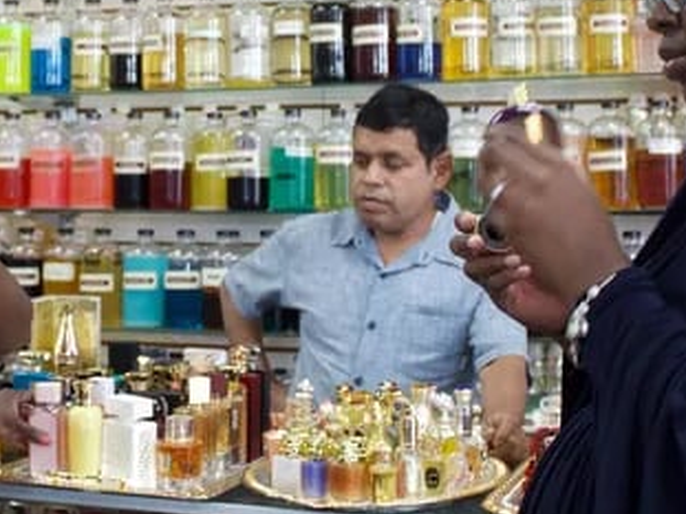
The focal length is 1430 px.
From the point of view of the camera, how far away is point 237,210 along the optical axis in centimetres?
429

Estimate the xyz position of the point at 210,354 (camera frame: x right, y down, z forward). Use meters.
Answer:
(-0.28, 0.21, 3.06)

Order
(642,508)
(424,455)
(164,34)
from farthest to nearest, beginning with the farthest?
(164,34)
(424,455)
(642,508)

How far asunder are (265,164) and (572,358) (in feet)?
9.82

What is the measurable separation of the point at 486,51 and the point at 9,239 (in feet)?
5.45

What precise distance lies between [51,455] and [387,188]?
50.6 inches

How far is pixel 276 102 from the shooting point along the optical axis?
442 centimetres

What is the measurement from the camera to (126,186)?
14.3 feet

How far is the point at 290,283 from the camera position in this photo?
154 inches

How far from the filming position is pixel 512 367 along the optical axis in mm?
3465

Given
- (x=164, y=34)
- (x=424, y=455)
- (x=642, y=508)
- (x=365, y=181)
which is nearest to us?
(x=642, y=508)

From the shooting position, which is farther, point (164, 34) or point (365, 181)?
point (164, 34)

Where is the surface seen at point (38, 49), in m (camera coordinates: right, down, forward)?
(-0.96, -0.66, 4.47)

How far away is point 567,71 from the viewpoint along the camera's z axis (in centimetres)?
400

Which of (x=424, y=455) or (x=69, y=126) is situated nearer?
(x=424, y=455)

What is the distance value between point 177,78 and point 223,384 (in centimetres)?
171

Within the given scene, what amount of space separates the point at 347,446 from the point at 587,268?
138cm

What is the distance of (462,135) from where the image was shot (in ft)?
13.4

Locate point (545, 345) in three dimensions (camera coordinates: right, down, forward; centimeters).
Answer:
(56, 24, 397)

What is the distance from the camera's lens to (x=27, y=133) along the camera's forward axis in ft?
14.8

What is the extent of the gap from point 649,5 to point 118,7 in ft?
11.7

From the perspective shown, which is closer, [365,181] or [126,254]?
[365,181]

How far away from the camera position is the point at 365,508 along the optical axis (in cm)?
247
